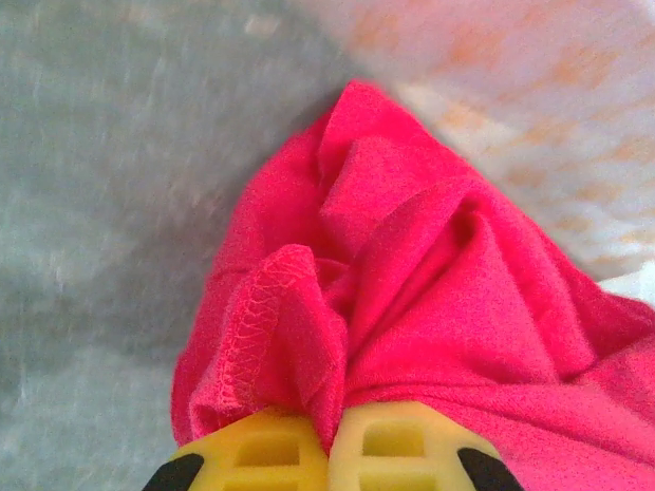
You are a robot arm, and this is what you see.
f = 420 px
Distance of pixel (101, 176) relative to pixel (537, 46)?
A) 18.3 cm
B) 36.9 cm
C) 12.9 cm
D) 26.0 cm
B

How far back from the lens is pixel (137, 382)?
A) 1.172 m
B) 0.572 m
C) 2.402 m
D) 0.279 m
D

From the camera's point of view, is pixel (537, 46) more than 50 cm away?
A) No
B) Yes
A

